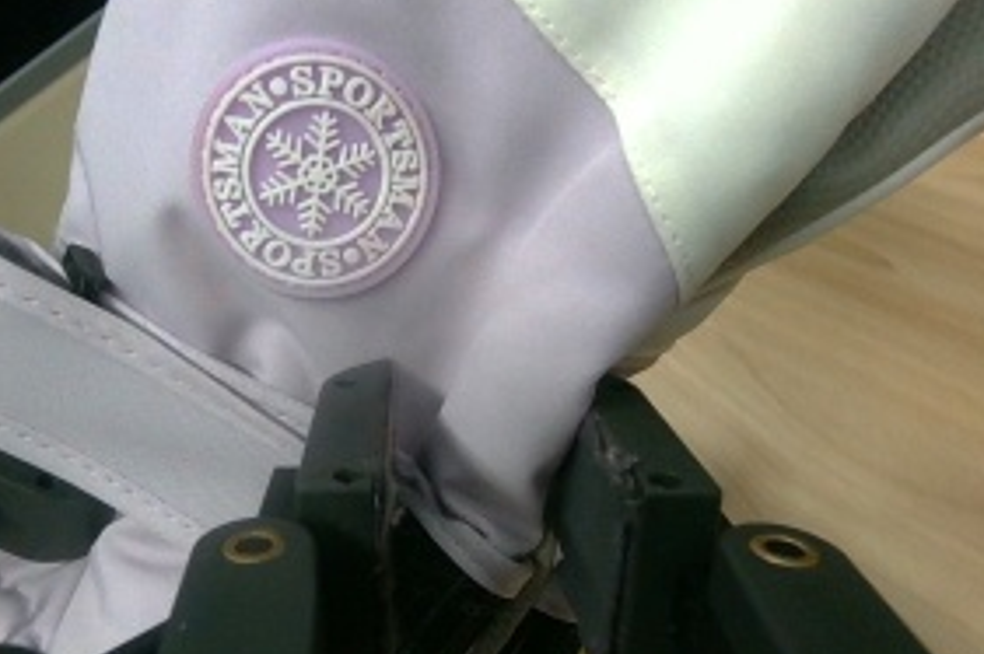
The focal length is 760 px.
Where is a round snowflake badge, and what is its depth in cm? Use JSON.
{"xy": [320, 145], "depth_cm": 8.5}
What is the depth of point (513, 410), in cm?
9.2
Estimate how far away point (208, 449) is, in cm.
9.6
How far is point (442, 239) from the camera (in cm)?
8.9
